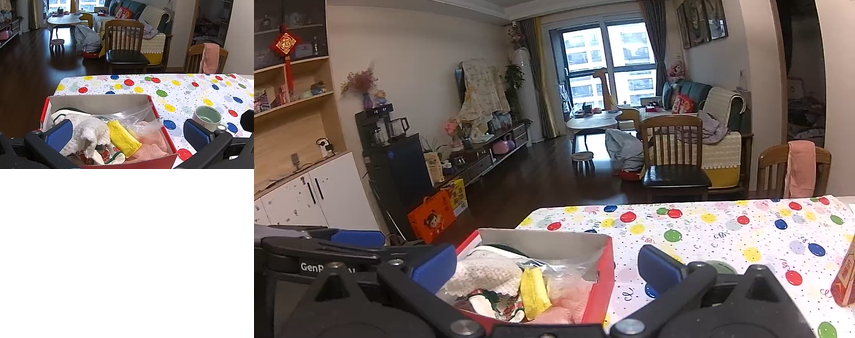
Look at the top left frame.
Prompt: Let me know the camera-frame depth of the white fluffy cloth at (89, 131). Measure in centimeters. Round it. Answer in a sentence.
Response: Along the camera's viewing axis, the white fluffy cloth at (89, 131) is 26 cm out.

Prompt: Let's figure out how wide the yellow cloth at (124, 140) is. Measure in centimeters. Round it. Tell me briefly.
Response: Edge to edge, the yellow cloth at (124, 140) spans 4 cm.

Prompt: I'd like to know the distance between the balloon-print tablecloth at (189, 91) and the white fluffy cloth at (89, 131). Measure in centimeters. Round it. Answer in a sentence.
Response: The balloon-print tablecloth at (189, 91) and the white fluffy cloth at (89, 131) sit about 56 cm from each other.

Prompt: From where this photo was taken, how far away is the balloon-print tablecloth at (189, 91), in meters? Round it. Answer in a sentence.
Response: The distance from the camera to the balloon-print tablecloth at (189, 91) is 0.72 m.

